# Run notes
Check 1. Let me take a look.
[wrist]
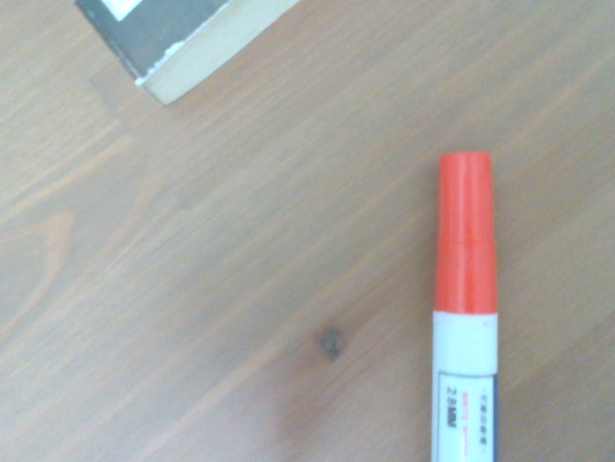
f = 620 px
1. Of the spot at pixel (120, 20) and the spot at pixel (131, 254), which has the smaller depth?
The spot at pixel (120, 20) is closer.
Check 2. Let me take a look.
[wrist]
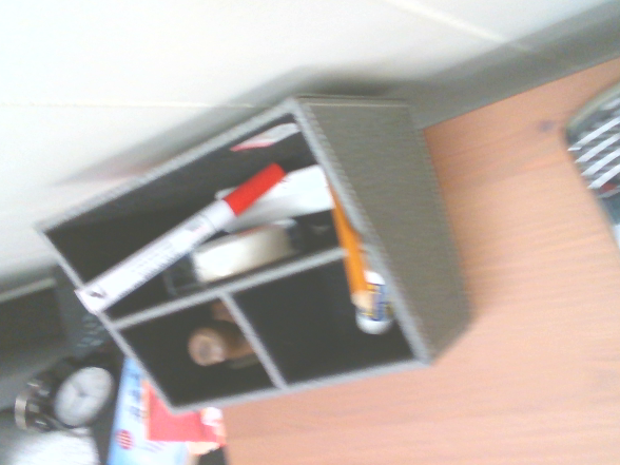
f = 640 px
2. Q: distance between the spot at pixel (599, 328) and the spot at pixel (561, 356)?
approx 1.0 in
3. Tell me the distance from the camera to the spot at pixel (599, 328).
12.7 in.
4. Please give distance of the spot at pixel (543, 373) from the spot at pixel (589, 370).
~0.9 in
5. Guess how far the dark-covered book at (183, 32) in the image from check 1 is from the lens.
That's 5.7 in.
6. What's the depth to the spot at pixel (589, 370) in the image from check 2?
Maybe 13.0 in.
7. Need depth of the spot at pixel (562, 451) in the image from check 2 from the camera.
I'd say 13.6 in.
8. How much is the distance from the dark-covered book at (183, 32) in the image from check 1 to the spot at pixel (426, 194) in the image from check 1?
Looks like 2.9 in.
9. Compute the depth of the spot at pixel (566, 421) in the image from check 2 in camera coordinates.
Somewhere near 13.4 in.
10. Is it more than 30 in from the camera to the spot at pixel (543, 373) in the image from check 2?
no
